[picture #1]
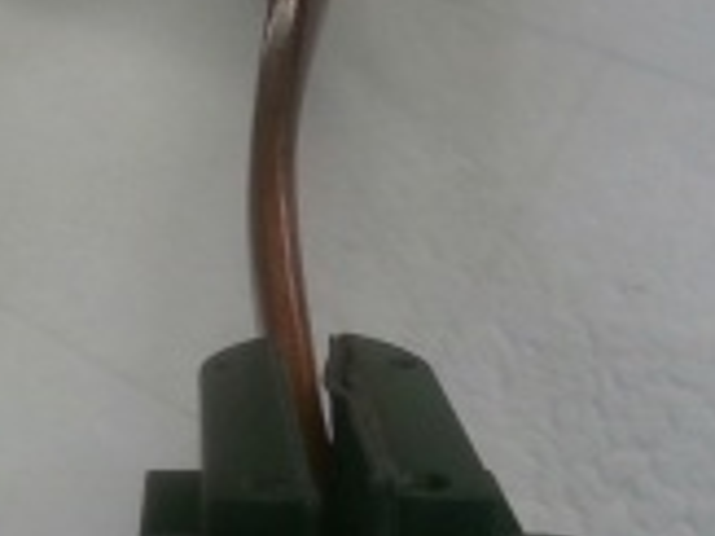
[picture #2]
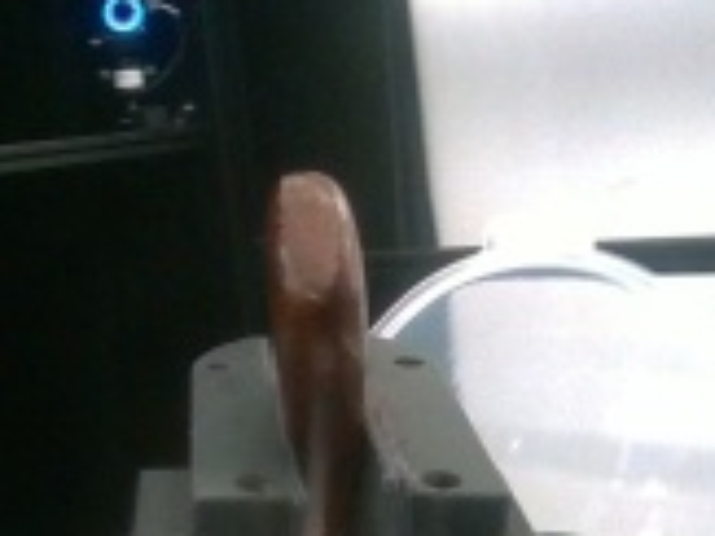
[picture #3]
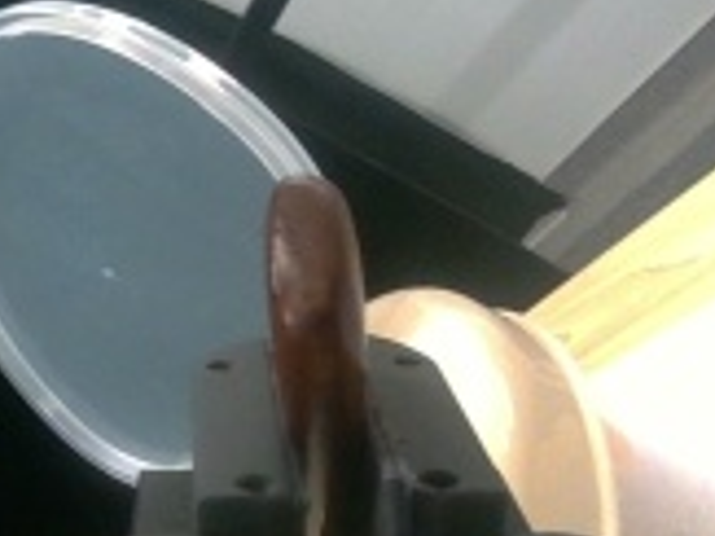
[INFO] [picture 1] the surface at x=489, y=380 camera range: 16.1 centimetres
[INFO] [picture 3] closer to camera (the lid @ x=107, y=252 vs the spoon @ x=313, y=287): The spoon
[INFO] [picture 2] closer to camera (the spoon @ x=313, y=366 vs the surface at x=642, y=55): The spoon @ x=313, y=366
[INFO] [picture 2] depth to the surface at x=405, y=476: 7.9 centimetres
